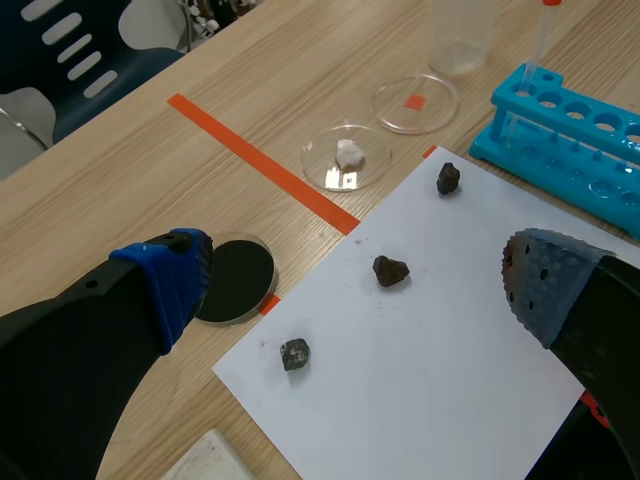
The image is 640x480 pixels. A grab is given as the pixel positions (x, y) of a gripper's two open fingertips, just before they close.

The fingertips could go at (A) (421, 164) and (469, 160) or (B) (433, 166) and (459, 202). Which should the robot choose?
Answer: B

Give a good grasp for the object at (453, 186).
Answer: [[424, 181], [470, 186]]

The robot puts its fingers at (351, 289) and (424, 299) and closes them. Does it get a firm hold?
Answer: No

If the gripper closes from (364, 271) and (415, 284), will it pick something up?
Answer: Yes

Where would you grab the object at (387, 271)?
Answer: [[383, 299], [395, 254]]

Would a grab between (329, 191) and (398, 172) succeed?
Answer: No

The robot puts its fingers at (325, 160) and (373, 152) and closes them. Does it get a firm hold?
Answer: Yes

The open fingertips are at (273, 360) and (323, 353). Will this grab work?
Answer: Yes

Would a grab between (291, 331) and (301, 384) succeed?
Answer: Yes

